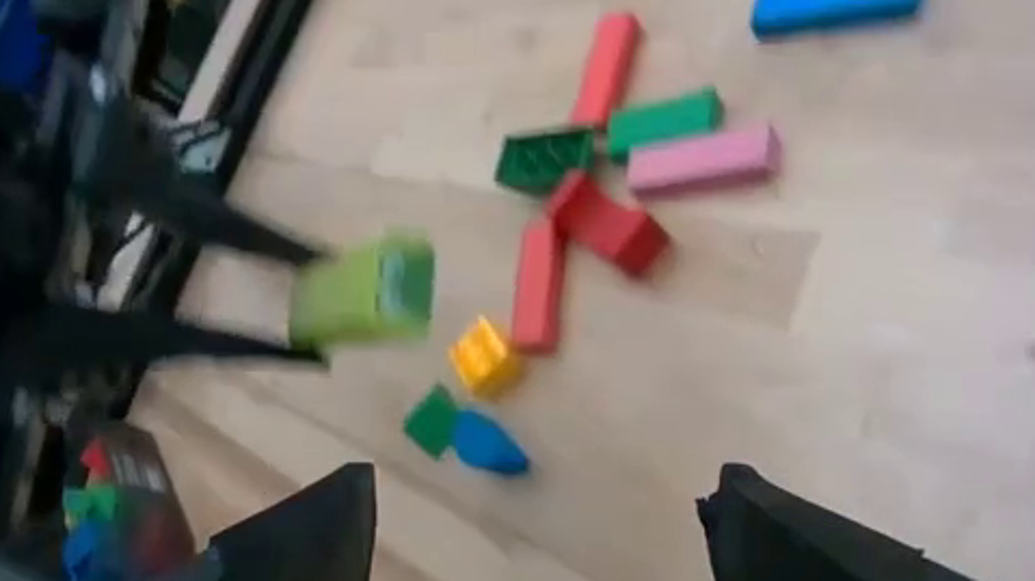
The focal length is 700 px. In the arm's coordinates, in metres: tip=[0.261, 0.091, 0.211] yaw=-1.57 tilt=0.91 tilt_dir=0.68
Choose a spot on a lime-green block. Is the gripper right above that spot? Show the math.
Lime-green block: pixel (364, 294)
Where the gripper would land: (869, 546)
Gap right in the image ≈ -0.062 m
Gap up in the image ≈ 0.054 m
Image right, in the arm's axes = (cos(yaw), sin(yaw)) = (cos(-1.57), sin(-1.57)) = (0.001, -1.000)
Image up, in the arm's axes = (-sin(yaw), cos(yaw)) = (1.000, 0.001)
Move = gap right · image right + gap up · image up = -0.062 · (0.001, -1.000) + 0.054 · (1.000, 0.001) = (0.054, 0.062) m
Goal = tip + move = (0.261, 0.091) + (0.054, 0.062) = (0.315, 0.153) m
Distance to move = √(0.054² + 0.062²) = 0.082 m
Lined up (within 0.02 m)? 0.082 ≥ 0.02, so no
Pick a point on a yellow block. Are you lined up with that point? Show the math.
Yellow block: pixel (485, 359)
Where the gripper would land: (869, 546)
Gap right in the image ≈ -0.179 m
Gap up in the image ≈ 0.109 m
Image right, in the arm's axes = (cos(yaw), sin(yaw)) = (cos(-1.57), sin(-1.57)) = (0.001, -1.000)
Image up, in the arm's axes = (-sin(yaw), cos(yaw)) = (1.000, 0.001)
Move = gap right · image right + gap up · image up = -0.179 · (0.001, -1.000) + 0.109 · (1.000, 0.001) = (0.109, 0.179) m
Goal = tip + move = (0.261, 0.091) + (0.109, 0.179) = (0.370, 0.270) m
Distance to move = √(0.109² + 0.179²) = 0.210 m
Lined up (within 0.02 m)? 0.210 ≥ 0.02, so no
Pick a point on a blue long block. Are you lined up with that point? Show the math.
Blue long block: pixel (807, 9)
Where the gripper would land: (869, 546)
Gap right in the image ≈ 0.010 m, ignoring height (the point only appears left of the landing spot because of the viewpoint)
Gap up in the image ≈ 0.259 m
Image right, in the arm's axes = (cos(yaw), sin(yaw)) = (cos(-1.57), sin(-1.57)) = (0.001, -1.000)
Image up, in the arm's axes = (-sin(yaw), cos(yaw)) = (1.000, 0.001)
Move = gap right · image right + gap up · image up = 0.010 · (0.001, -1.000) + 0.259 · (1.000, 0.001) = (0.259, -0.010) m
Goal = tip + move = (0.261, 0.091) + (0.259, -0.010) = (0.520, 0.081) m
Distance to move = √(0.259² + (-0.010)²) = 0.259 m
Lined up (within 0.02 m)? 0.259 ≥ 0.02, so no
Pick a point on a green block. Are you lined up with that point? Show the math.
Green block: pixel (686, 115)
Where the gripper would land: (869, 546)
Gap right in the image ≈ -0.055 m
Gap up in the image ≈ 0.225 m
Image right, in the arm's axes = (cos(yaw), sin(yaw)) = (cos(-1.57), sin(-1.57)) = (0.001, -1.000)
Image up, in the arm's axes = (-sin(yaw), cos(yaw)) = (1.000, 0.001)
Move = gap right · image right + gap up · image up = -0.055 · (0.001, -1.000) + 0.225 · (1.000, 0.001) = (0.225, 0.055) m
Goal = tip + move = (0.261, 0.091) + (0.225, 0.055) = (0.486, 0.146) m
Distance to move = √(0.225² + 0.055²) = 0.232 m
Lined up (within 0.02 m)? 0.232 ≥ 0.02, so no
